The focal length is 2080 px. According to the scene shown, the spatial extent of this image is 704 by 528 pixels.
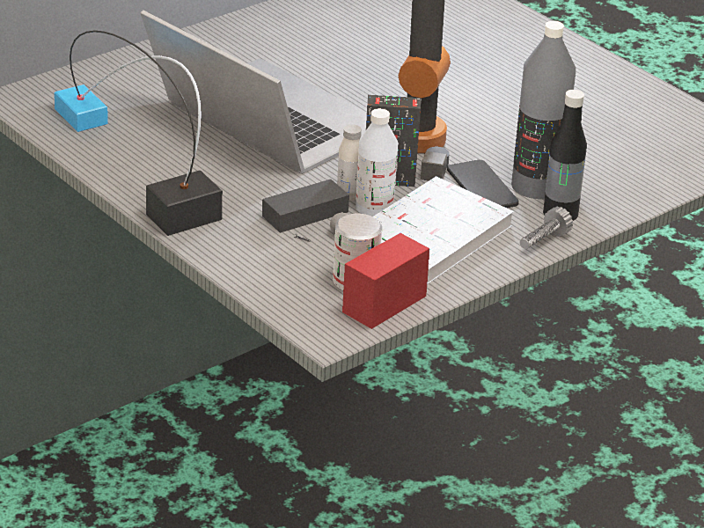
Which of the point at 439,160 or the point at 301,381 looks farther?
the point at 301,381

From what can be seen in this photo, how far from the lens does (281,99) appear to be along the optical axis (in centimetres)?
346.8

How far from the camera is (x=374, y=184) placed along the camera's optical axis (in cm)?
345.9

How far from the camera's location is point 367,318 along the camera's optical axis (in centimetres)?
322.1

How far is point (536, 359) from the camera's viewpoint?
4.627 metres

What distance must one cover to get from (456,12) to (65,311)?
3.232 feet

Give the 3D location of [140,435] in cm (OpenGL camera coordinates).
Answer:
(-44.2, -35.7, -434.1)

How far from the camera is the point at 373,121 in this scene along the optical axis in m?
3.417

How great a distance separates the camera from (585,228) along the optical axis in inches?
137.63

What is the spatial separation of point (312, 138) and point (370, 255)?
50.3 centimetres

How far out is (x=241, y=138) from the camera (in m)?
3.672

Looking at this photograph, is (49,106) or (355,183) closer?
(355,183)

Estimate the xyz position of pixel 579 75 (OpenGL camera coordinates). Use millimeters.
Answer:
(431, 358, -3944)

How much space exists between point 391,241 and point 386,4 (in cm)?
101.0

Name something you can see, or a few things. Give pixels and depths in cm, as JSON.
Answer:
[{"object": "bottle", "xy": [541, 110], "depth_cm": 347.1}]

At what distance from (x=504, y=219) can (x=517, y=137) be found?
6.43 inches

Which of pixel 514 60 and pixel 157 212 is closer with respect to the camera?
pixel 157 212

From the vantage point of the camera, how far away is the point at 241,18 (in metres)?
4.076
